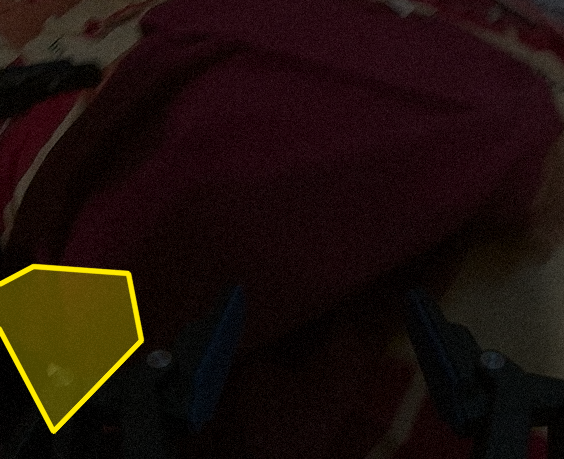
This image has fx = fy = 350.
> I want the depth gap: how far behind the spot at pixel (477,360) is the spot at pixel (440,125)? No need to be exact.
around 10 centimeters
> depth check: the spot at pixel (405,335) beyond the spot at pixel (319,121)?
no
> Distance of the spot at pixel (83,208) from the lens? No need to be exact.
around 23 centimeters
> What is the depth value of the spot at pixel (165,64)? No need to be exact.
around 26 centimeters
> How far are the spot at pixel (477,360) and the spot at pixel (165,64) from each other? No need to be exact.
around 30 centimeters
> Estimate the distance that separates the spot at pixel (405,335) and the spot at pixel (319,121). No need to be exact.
around 14 centimeters
